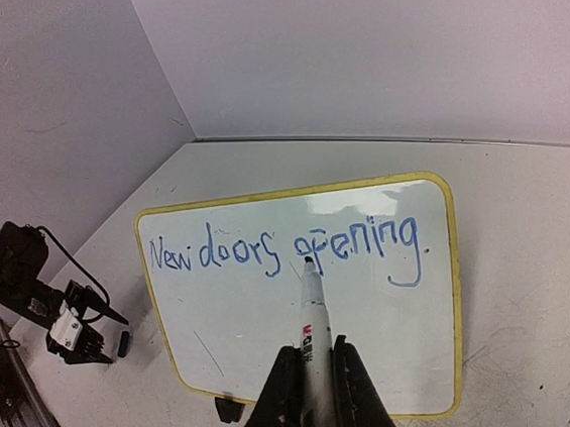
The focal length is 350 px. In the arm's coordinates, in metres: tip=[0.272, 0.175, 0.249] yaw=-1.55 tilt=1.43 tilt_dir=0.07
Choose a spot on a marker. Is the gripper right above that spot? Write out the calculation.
Marker: pixel (314, 321)
Where the gripper would land: below the image
Error right in the image ≈ -0.002 m
Error up in the image ≈ 0.012 m
Image right, in the arm's axes = (cos(yaw), sin(yaw)) = (cos(-1.55), sin(-1.55)) = (0.021, -1.000)
Image up, in the arm's axes = (-sin(yaw), cos(yaw)) = (1.000, 0.021)
Move = error right × image right + error up × image up = -0.002 × (0.021, -1.000) + 0.012 × (1.000, 0.021) = (0.012, 0.002) m
Target = tip + move = (0.272, 0.175) + (0.012, 0.002) = (0.284, 0.177) m
Distance to move = √(0.012² + 0.002²) = 0.012 m
Lined up (within 0.02 m)? 0.012 < 0.02, so yes
